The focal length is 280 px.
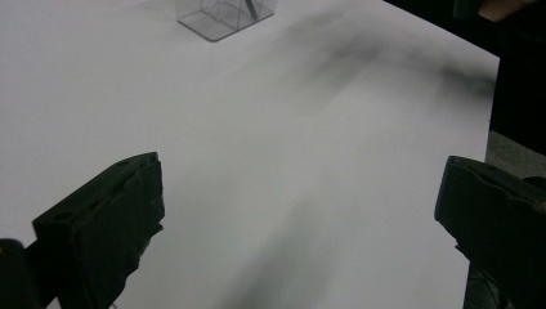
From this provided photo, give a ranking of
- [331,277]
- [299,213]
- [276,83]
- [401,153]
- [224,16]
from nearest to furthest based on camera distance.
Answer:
[331,277], [299,213], [401,153], [276,83], [224,16]

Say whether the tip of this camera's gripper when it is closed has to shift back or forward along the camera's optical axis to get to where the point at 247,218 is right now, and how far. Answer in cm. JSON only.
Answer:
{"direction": "forward", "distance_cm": 7.9}

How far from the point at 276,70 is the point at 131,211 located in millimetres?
260

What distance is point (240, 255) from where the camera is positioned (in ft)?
0.575

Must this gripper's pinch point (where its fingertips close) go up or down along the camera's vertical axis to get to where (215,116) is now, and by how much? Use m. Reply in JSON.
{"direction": "up", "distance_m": 0.041}

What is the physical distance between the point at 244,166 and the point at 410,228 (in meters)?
0.137

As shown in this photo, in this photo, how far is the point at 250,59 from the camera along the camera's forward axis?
0.307 m

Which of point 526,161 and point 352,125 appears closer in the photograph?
point 352,125

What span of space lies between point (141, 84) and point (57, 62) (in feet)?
0.244

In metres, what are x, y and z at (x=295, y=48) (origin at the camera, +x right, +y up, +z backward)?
(0.027, 0.130, -0.340)

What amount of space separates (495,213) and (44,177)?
232mm

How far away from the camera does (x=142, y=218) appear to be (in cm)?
7.6

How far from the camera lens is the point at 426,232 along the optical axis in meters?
0.216

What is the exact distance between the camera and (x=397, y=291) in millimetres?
183

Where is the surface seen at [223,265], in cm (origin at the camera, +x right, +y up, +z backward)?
(-3.0, -6.8, -17.0)

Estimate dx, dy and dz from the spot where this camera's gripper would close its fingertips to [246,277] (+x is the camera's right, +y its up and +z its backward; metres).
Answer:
(-0.026, -0.067, -0.055)

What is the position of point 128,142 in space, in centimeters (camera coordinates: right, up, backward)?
(-10.9, 0.9, -20.9)

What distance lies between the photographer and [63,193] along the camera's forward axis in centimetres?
17.5

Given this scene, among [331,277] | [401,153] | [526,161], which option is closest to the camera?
[331,277]

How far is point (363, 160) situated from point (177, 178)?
0.158 metres

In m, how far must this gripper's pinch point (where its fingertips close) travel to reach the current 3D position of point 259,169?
0.108

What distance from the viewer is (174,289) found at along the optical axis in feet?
0.513

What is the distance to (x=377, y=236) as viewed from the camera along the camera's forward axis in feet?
0.673

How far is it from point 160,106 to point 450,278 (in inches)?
10.24

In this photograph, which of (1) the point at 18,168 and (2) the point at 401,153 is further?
(2) the point at 401,153

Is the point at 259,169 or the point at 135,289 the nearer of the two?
the point at 135,289

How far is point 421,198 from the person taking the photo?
0.236 meters
